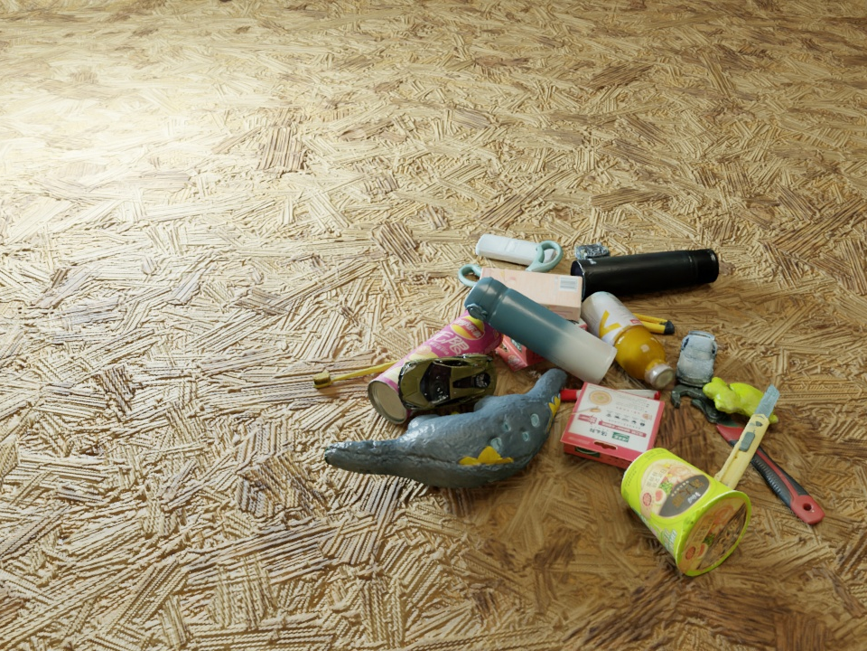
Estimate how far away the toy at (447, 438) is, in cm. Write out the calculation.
Edge pixels: (324, 460), (566, 377)
Physical size across the line of sight ~ 31.5 cm
Size in pixels = sqrt((566 - 324)**2 + (460 - 377)**2) = 256 px
Focal length ~ 830 px
Depth = focal length * physical size / size in pixels = 830 * 31.5 / 256 = 102.1 cm
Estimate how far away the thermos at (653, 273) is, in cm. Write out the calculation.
Edge pixels: (570, 274), (718, 262)
Physical size across the line of sight ~ 24.7 cm
Size in pixels = sqrt((718 - 570)**2 + (274 - 262)**2) = 148 px
Depth = focal length * physical size / size in pixels = 830 * 24.7 / 148 = 138.5 cm
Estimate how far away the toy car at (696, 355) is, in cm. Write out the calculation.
Edge pixels: (701, 331), (693, 386)
Physical size across the line of sight ~ 8.2 cm
Size in pixels = sqrt((701 - 693)**2 + (386 - 331)**2) = 56 px
Depth = focal length * physical size / size in pixels = 830 * 8.2 / 56 = 121.5 cm
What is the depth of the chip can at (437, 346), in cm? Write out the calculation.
Edge pixels: (376, 411), (486, 323)
Physical size across the line of sight ~ 19.5 cm
Size in pixels = sqrt((486 - 376)**2 + (411 - 323)**2) = 141 px
Depth = focal length * physical size / size in pixels = 830 * 19.5 / 141 = 114.8 cm
